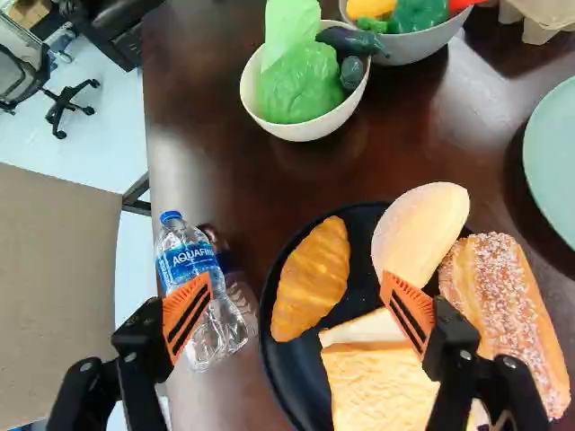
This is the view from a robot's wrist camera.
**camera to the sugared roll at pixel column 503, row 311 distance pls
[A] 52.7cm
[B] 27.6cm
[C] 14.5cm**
C

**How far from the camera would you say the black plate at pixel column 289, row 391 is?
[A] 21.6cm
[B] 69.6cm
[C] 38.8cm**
A

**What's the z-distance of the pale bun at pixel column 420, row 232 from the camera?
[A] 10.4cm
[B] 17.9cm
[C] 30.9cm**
B

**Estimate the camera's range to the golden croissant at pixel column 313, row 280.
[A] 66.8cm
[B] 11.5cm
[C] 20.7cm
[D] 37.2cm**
C

